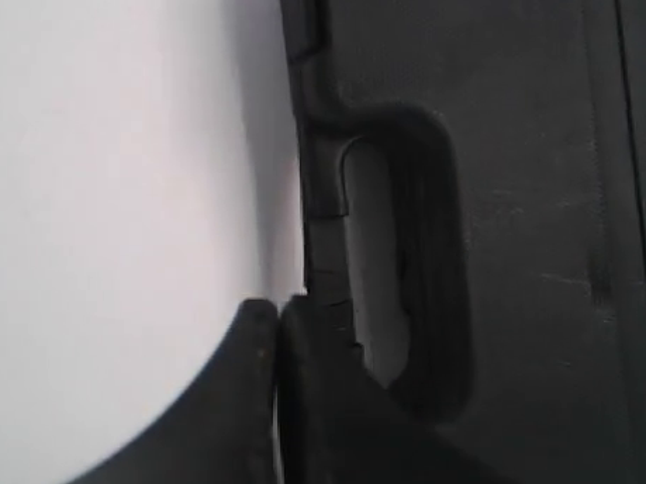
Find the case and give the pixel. [531, 165]
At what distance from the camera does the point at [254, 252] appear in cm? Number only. 29.5
